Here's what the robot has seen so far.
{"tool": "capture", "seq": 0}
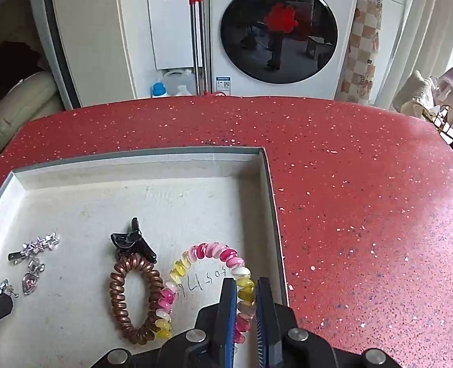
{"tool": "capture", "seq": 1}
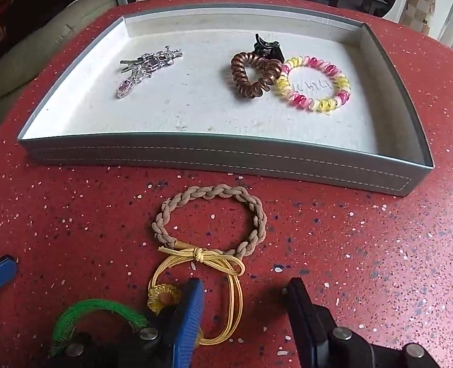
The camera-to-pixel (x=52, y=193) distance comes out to 6.5 in.
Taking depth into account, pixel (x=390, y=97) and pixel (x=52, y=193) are 11.0 in apart.
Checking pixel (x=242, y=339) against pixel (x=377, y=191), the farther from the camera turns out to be pixel (x=377, y=191).
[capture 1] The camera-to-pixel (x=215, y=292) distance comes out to 4.8 in.
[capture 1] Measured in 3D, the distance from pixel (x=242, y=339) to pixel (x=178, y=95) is 7.0 in.
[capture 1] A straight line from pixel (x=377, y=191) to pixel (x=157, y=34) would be 11.7 in long.
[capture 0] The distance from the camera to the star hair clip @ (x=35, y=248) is 7.1 in.
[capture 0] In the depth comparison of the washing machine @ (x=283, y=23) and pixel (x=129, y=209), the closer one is pixel (x=129, y=209).
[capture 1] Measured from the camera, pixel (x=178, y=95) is 7.7 in away.
